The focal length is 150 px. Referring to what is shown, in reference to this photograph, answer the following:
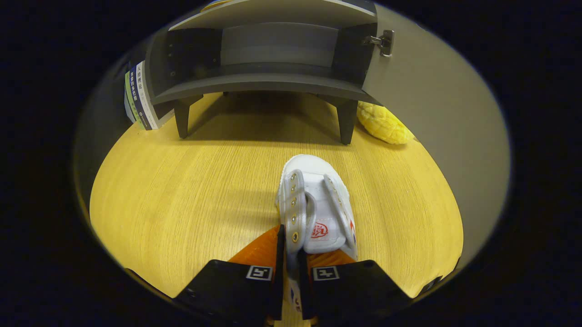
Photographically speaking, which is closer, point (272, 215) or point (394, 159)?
point (272, 215)

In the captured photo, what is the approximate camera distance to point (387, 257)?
0.437ft

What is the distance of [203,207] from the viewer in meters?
0.162

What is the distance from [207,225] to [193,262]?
0.064 m

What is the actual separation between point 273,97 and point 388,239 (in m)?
0.452

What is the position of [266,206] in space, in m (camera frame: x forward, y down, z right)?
(0.173, 0.052, -0.034)

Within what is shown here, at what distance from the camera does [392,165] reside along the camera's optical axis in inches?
9.47

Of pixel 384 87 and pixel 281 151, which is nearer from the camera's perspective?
pixel 384 87

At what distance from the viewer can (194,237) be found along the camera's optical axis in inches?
5.22

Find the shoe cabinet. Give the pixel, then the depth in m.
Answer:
(268, 68), 0.216 m

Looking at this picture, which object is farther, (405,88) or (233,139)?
(233,139)

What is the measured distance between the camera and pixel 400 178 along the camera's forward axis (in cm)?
22.2

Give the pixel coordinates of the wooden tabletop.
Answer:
(182,195)

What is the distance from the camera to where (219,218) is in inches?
6.11

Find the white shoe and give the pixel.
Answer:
[318, 204]

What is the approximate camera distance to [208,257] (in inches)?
4.73

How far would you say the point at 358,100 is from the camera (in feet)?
0.540

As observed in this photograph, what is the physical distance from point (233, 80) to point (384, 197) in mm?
292

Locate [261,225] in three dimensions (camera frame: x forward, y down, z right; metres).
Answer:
(0.157, 0.073, -0.038)

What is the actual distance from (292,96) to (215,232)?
41.8 centimetres
